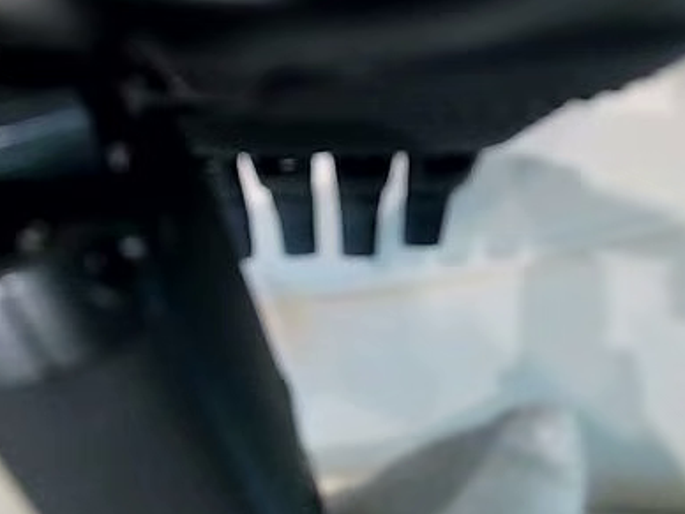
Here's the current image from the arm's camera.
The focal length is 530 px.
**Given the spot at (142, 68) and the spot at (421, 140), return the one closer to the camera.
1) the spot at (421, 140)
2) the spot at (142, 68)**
2) the spot at (142, 68)

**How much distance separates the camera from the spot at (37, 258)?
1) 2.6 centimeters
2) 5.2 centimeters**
2) 5.2 centimeters

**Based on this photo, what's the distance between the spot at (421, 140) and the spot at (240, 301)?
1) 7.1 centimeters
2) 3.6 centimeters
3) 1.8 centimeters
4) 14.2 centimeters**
2) 3.6 centimeters

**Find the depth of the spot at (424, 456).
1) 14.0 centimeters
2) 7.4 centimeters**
1) 14.0 centimeters

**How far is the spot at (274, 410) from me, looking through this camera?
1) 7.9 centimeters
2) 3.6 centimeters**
1) 7.9 centimeters

